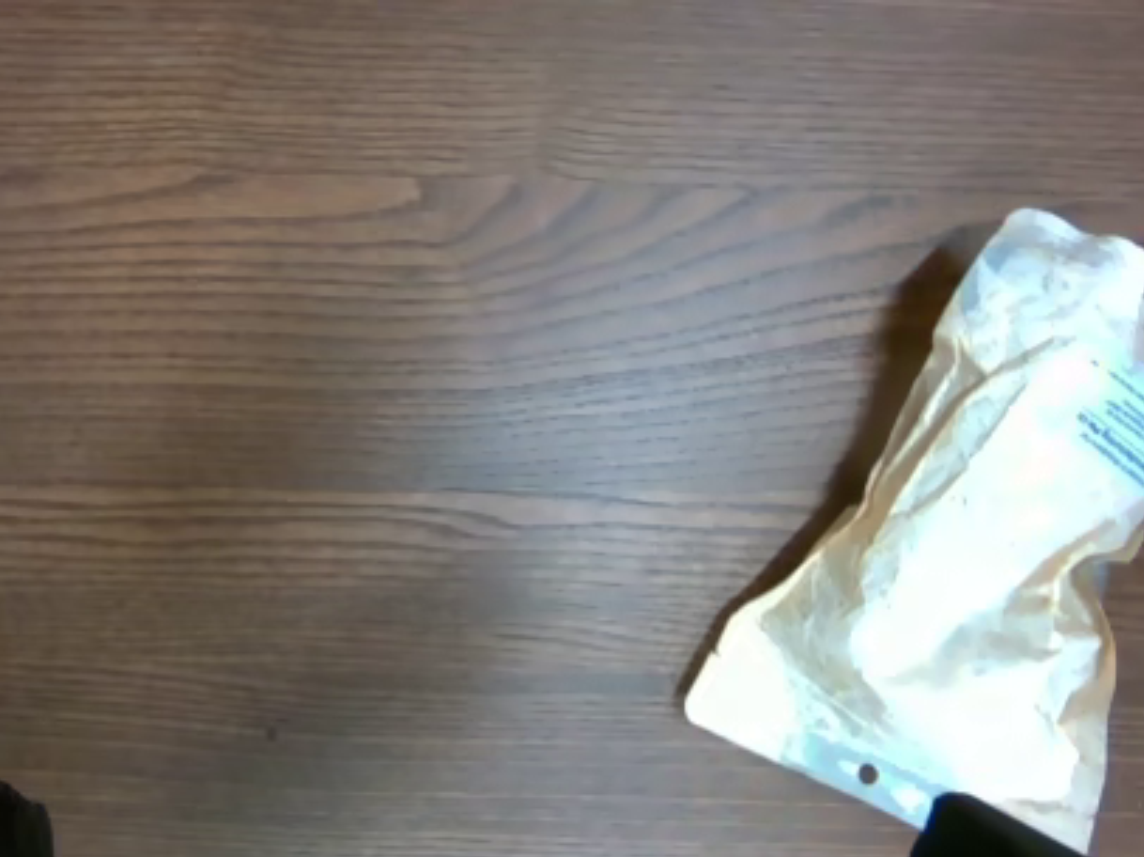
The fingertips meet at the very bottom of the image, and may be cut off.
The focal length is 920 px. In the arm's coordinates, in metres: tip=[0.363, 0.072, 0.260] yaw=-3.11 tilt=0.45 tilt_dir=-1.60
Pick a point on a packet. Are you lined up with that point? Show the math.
Packet: at (908, 675)
Spot straight below the gripper: (448, 586)
Gap right in the picture ~ 0.166 m
Gap up in the picture ~ -0.027 m
Picture right, in the arm's axes = (cos(yaw), sin(yaw)) = (cos(-3.11), sin(-3.11)) = (-1.000, -0.032)
Picture up, in the arm's axes = (-sin(yaw), cos(yaw)) = (0.032, -1.000)
Move = gap right * picture right + gap up * picture up = 0.166 * (-1.000, -0.032) + (-0.027) * (0.032, -1.000) = (-0.167, 0.022) m
Goal = tip + move = (0.363, 0.072) + (-0.167, 0.022) = (0.196, 0.094) m
Distance to move = sqrt((-0.167)**2 + 0.022**2) = 0.168 m
Lined up (within 0.02 m)? 0.168 >= 0.02, so no
